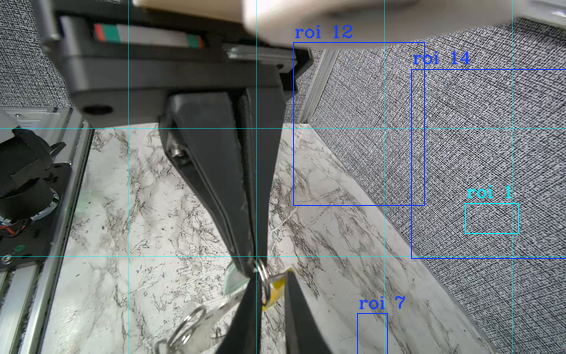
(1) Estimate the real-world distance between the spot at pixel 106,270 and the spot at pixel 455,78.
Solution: Looks like 30.5 inches.
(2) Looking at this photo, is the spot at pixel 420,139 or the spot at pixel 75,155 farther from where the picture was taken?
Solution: the spot at pixel 420,139
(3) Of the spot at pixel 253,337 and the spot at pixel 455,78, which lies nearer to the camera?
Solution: The spot at pixel 253,337 is closer to the camera.
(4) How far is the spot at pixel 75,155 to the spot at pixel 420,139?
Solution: Somewhere around 32.8 inches.
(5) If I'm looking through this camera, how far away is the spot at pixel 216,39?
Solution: It's roughly 2.9 inches from the lens.
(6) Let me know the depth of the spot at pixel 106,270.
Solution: About 12.4 inches from the camera.
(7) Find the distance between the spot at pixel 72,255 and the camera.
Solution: Estimated at 12.4 inches.
